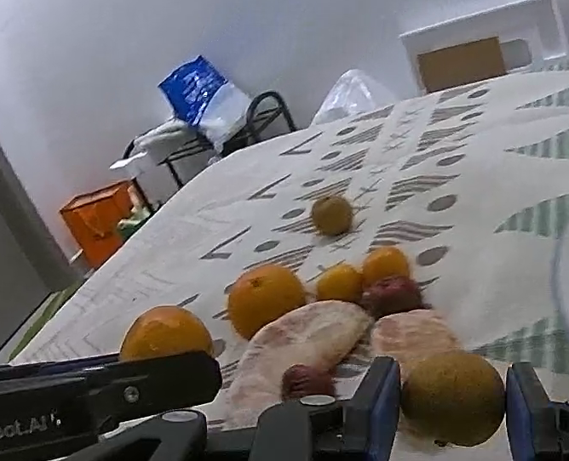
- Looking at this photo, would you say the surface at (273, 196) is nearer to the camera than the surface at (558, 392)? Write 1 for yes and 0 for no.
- 0
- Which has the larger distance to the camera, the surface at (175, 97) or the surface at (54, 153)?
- the surface at (54, 153)
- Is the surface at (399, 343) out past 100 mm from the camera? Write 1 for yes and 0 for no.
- 1
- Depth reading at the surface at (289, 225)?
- 442 mm
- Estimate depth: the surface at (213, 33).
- 2036 mm
